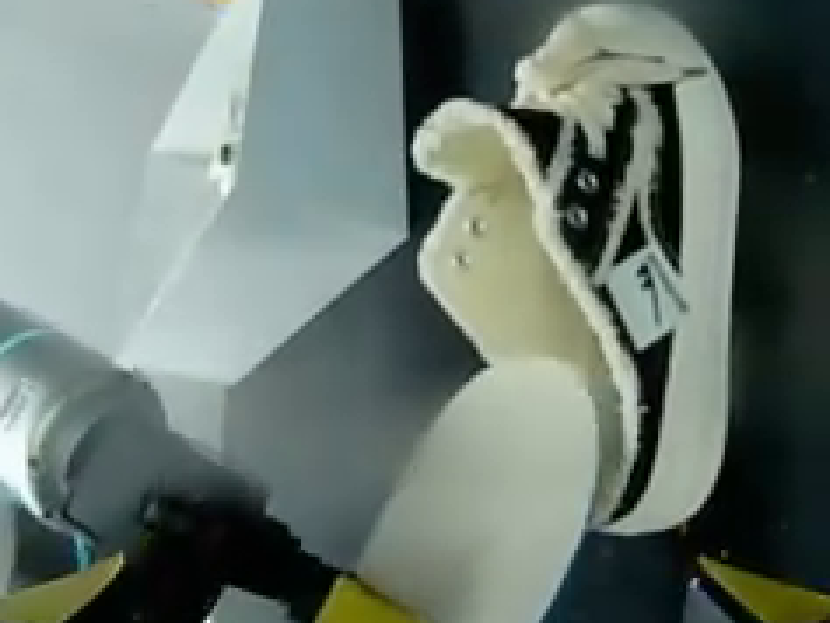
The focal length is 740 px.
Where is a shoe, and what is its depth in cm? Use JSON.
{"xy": [579, 239], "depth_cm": 26.8}
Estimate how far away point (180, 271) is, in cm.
58.6
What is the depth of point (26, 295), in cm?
154.3
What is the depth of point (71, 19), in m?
1.77
